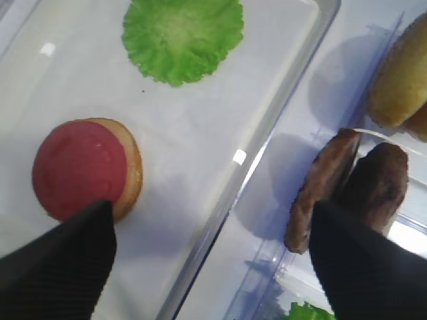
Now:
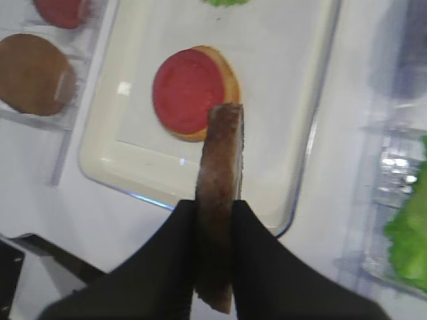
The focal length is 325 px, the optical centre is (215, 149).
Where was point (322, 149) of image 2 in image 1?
[208, 272]
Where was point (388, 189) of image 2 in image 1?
out of view
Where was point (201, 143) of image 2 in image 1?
hidden
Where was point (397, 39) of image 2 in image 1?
[297, 186]
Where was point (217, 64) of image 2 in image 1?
[123, 152]
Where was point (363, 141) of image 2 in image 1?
[246, 275]
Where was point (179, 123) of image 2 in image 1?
[61, 207]
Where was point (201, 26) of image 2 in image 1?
[117, 89]
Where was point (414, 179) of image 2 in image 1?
out of view
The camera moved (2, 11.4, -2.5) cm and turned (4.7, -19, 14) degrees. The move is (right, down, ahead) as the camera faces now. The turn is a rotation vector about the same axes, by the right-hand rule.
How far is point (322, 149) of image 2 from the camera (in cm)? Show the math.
In image 1: (208, 272)
Lens distortion: small
Corrected for the turn = (208, 272) rotated by (-4.7, 19, -14) degrees = (358, 297)
Shift in y = 297 - 149 = 148 px
Pixels from centre = 297 - 149 = 148 px
Depth = (focal length · move down - pixels from centre · move ahead) / shift = (325 · 11.4 - 148 · (-2.5)) / 148 = (3705 - (-370)) / 148 = 4075 / 148 = 27.5 cm
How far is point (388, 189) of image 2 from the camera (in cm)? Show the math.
In image 1: out of view, so can't triangulate
Depth ≈ 24.9 cm
